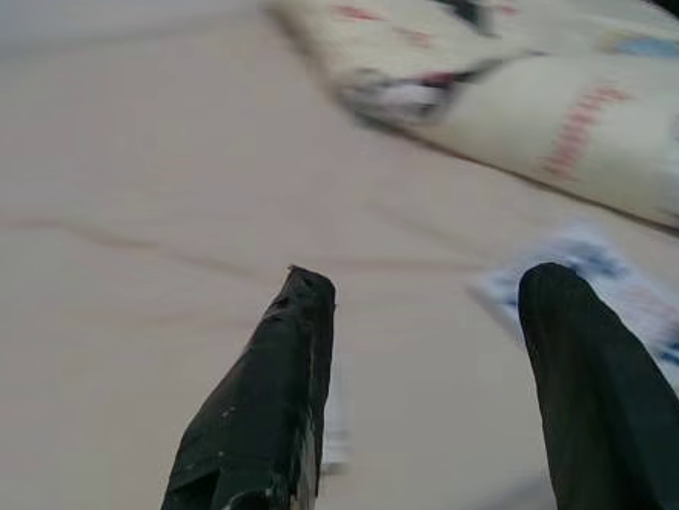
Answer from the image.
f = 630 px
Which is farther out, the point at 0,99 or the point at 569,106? point at 0,99
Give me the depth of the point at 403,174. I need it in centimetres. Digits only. 78.7
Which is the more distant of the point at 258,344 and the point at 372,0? point at 372,0
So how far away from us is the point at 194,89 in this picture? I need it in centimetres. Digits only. 88.9
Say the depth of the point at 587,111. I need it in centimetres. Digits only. 73.2
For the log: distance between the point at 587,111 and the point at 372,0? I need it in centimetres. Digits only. 39.1
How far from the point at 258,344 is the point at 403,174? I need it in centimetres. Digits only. 72.0
